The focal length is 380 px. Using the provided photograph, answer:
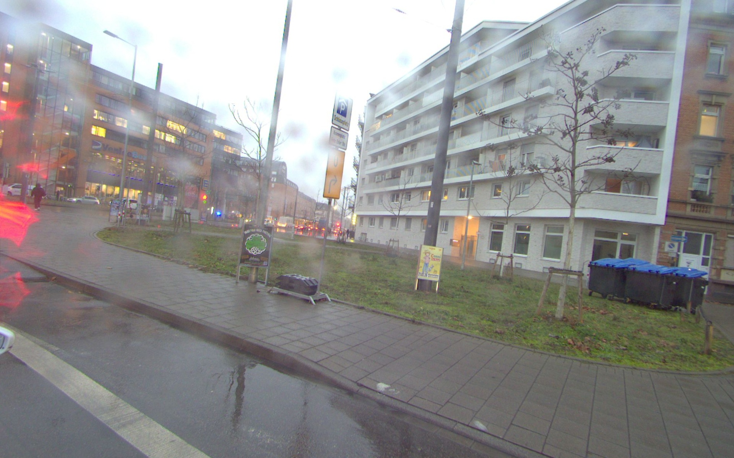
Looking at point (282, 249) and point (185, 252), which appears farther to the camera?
point (282, 249)

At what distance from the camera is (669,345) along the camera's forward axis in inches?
279

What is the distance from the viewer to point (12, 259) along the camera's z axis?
8.17 m

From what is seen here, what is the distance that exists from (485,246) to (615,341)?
2624 cm

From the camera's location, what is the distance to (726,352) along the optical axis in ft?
24.2

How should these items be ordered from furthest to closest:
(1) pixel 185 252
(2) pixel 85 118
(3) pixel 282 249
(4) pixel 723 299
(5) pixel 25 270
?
1. (2) pixel 85 118
2. (4) pixel 723 299
3. (3) pixel 282 249
4. (1) pixel 185 252
5. (5) pixel 25 270

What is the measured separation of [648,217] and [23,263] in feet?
92.6

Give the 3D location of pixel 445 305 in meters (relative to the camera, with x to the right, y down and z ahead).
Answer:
(1.79, 1.47, 8.76)

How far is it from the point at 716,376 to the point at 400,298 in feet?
17.8

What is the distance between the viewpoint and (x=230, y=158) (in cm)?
1261

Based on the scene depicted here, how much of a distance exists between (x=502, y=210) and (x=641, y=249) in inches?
377

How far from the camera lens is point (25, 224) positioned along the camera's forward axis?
1439 cm

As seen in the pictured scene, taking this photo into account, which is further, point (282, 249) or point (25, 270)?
point (282, 249)

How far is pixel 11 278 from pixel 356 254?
53.4 ft

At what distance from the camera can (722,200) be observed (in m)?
22.6

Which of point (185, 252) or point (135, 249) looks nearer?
point (135, 249)

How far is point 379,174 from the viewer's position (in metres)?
52.7

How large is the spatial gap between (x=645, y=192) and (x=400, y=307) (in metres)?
23.8

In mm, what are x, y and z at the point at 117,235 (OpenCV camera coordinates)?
(-9743, -150, 14641)

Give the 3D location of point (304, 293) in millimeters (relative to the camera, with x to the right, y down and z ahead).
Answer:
(-1225, 998, 7217)

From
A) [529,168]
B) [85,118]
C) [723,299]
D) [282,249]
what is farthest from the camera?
[85,118]

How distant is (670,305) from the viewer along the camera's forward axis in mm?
12713

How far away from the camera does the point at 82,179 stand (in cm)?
7630
